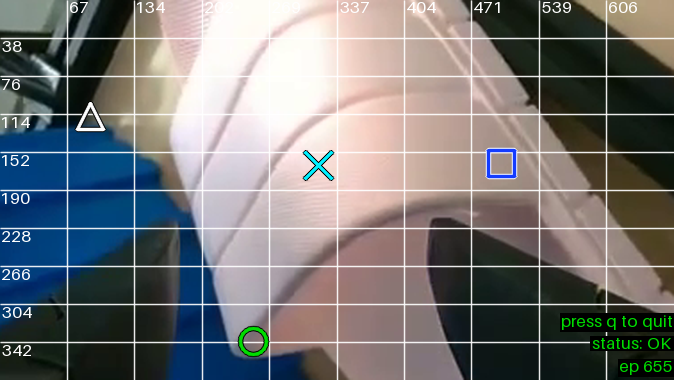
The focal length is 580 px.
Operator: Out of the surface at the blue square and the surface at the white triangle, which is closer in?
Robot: The surface at the blue square sits closer.
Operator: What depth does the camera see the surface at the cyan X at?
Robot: 11.9 centimeters.
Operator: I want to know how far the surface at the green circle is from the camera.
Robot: It's roughly 14.4 centimeters from the lens.
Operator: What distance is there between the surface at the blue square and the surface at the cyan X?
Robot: ~3.5 centimeters
